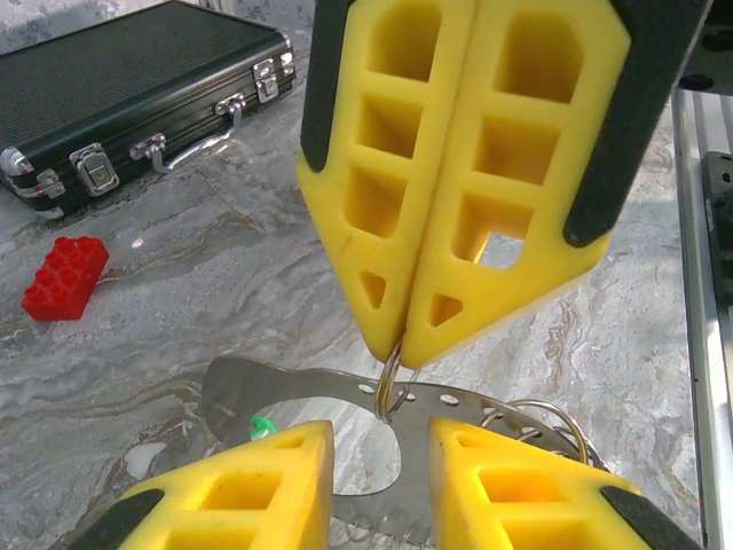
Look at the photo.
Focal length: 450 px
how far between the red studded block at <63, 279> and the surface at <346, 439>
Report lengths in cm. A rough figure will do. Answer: I get 23 cm.
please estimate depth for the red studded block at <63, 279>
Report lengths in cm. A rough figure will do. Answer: 31 cm.
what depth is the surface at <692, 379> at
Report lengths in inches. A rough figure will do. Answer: 11 in, roughly.
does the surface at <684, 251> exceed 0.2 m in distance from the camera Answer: yes
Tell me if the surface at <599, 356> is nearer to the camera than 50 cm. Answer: yes
